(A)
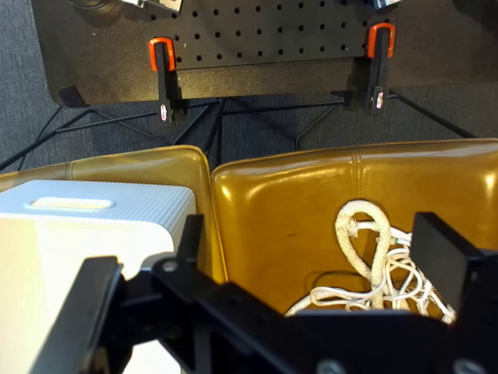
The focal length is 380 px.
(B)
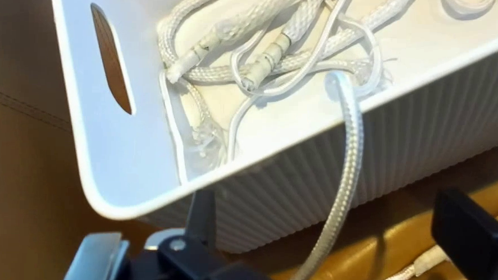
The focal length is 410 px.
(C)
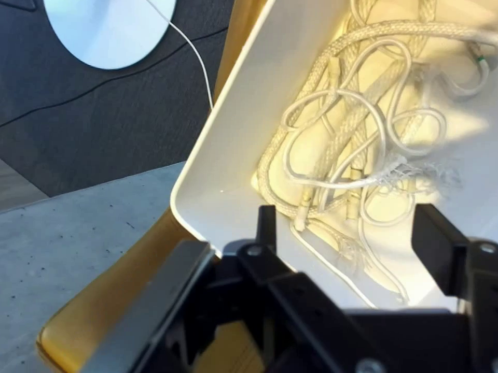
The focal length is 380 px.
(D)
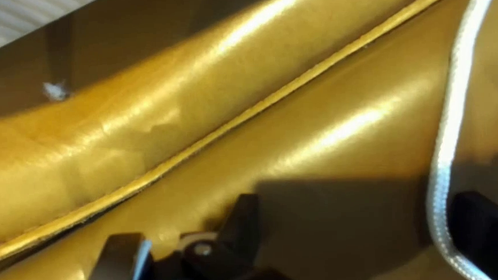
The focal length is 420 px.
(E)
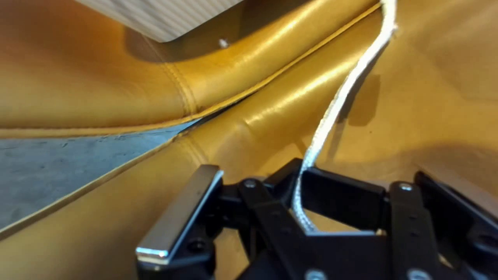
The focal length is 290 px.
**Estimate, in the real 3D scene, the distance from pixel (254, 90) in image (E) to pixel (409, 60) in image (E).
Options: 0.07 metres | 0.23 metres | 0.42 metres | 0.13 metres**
0.13 metres

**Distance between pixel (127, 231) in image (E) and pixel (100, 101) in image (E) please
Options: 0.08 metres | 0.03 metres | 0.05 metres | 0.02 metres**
0.08 metres

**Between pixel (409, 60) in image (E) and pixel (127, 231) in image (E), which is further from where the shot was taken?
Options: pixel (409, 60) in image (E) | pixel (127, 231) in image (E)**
pixel (409, 60) in image (E)

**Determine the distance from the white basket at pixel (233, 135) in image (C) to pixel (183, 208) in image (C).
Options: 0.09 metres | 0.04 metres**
0.09 metres

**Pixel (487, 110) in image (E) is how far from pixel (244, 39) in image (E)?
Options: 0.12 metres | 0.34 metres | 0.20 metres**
0.20 metres

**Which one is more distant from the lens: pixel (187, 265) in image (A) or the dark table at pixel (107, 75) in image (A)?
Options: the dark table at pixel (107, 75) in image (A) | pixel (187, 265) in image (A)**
the dark table at pixel (107, 75) in image (A)

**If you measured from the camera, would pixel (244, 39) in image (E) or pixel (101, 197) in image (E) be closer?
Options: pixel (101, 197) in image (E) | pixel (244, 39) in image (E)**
pixel (101, 197) in image (E)

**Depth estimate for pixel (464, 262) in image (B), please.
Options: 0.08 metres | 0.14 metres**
0.14 metres

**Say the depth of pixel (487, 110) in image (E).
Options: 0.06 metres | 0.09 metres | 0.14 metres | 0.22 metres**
0.22 metres

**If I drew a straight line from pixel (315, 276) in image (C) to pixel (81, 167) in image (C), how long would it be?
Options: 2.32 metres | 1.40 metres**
1.40 metres

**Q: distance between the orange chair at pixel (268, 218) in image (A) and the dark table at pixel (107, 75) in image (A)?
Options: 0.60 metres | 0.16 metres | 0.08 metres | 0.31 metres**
0.31 metres

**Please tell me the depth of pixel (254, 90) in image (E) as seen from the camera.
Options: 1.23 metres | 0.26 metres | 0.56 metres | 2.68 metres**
0.26 metres

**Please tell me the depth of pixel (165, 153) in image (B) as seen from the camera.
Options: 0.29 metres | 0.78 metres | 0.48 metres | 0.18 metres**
0.29 metres

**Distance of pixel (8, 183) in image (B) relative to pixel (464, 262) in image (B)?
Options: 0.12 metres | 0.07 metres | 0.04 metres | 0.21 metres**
0.21 metres

